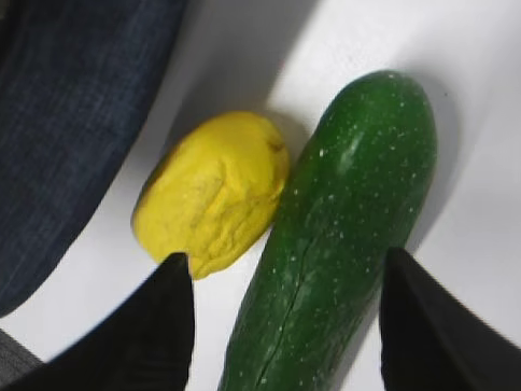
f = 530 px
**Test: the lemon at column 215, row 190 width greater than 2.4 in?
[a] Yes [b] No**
[b]

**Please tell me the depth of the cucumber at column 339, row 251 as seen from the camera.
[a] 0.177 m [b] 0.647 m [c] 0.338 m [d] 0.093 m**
[a]

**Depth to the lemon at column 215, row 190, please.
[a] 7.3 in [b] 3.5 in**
[a]

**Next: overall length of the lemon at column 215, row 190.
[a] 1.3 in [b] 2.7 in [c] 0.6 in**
[b]

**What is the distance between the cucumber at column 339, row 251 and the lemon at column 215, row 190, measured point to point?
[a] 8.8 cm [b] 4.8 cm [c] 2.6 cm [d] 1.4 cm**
[b]

